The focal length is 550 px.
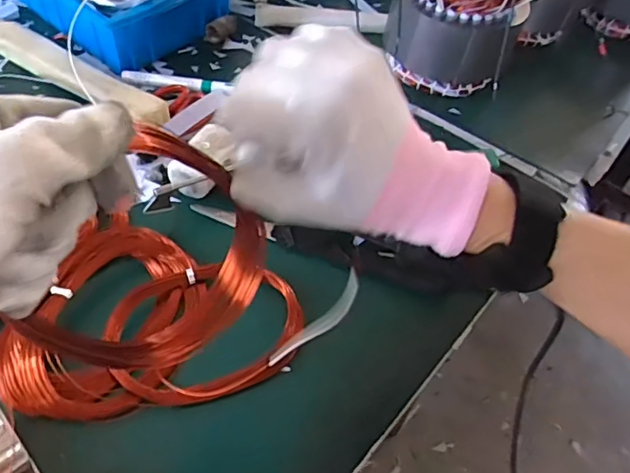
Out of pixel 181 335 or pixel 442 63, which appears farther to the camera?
pixel 442 63

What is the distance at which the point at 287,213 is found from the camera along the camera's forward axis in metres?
0.265

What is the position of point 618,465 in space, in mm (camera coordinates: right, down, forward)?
(609, 460, 1213)

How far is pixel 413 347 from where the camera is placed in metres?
0.485

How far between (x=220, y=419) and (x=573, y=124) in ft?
2.430

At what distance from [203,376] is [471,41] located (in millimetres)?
452

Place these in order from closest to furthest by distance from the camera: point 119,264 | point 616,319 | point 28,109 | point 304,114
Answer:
point 28,109 → point 304,114 → point 616,319 → point 119,264

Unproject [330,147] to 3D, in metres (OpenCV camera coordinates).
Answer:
(0.006, -0.040, 0.244)

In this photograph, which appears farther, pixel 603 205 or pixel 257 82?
pixel 603 205

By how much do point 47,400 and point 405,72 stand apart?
52.2 cm

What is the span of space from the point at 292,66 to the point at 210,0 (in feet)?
1.645

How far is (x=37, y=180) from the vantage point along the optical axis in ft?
0.510

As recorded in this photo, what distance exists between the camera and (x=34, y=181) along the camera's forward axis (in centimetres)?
15.4

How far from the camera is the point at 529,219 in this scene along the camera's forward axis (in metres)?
0.278

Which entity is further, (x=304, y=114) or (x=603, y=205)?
(x=603, y=205)

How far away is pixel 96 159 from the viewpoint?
0.598 ft

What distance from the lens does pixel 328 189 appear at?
0.257 metres

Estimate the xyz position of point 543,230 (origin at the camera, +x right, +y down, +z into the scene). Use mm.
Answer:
(108, -4, 275)

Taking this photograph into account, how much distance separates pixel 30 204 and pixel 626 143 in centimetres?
138.7

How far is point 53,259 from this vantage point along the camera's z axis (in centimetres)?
18.8

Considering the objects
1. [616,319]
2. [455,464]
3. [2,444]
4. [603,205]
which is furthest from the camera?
[603,205]

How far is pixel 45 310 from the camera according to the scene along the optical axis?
16.74 inches

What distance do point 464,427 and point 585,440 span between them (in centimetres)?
24.4
